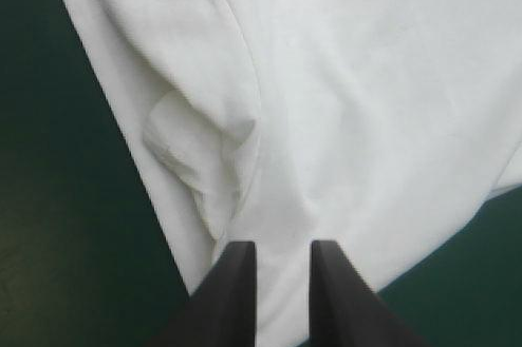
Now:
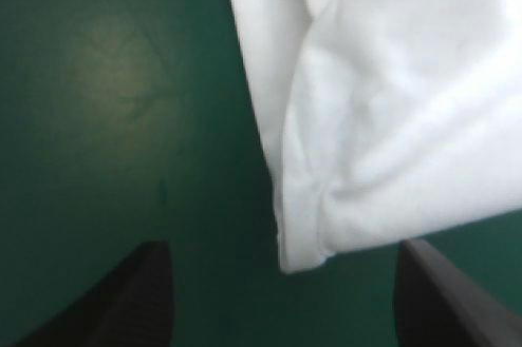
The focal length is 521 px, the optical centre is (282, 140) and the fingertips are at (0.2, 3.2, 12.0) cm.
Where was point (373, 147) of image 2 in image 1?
[263, 299]
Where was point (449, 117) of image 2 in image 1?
[300, 271]
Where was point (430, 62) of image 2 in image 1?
[281, 248]
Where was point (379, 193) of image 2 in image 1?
[274, 323]
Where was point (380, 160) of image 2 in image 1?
[270, 304]
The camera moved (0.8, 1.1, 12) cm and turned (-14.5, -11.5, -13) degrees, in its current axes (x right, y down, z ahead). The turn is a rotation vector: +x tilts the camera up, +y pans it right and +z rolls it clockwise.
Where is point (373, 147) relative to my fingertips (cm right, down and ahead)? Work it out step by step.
Match in image 1: (263, 299)
Lens distortion: small
With the camera's turn undone = (263, 299) rotated by (14.5, 11.5, 13) degrees = (347, 168)
Shift in x = 347 - 373 = -26 px
Pixels from centre = 347 - 282 = 65 px
Depth = (focal length × move right - pixels from centre × move ahead) / shift = (521 × 0.8 - 65 × 12) / (-26) = (416.8 - 780) / (-26) = -363.2 / (-26) = 14.0 cm
Right of the camera = (x - centre x) × depth / focal length = (373 - 282) × 14.0 / 521 = 2.4 cm
Down from the camera = (y - centre y) × depth / focal length = (147 - 140) × 14.0 / 521 = 0.2 cm
Offset = (right, down, depth) - fingertips = (2.4, 0.2, 14.0) - (0.2, 3.2, 12.0) = (2.2, -3.0, 2.0) cm
If I closed now, would that point be between the fingertips? no
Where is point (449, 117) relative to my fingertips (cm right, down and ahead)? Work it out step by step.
Match in image 1: (300, 271)
Lens distortion: small
With the camera's turn undone = (300, 271) rotated by (14.5, 11.5, 13) degrees = (389, 151)
Shift in x = 389 - 449 = -60 px
Pixels from centre = 389 - 282 = 107 px
Depth = (focal length × move right - pixels from centre × move ahead) / shift = (521 × 0.8 - 107 × 12) / (-60) = (416.8 - 1284) / (-60) = -867.2 / (-60) = 14.5 cm
Right of the camera = (x - centre x) × depth / focal length = (449 - 282) × 14.5 / 521 = 4.6 cm
Down from the camera = (y - centre y) × depth / focal length = (117 - 140) × 14.5 / 521 = -0.6 cm
Offset = (right, down, depth) - fingertips = (4.6, -0.6, 14.5) - (0.2, 3.2, 12.0) = (4.4, -3.8, 2.5) cm
If I closed now, would that point be between the fingertips? no
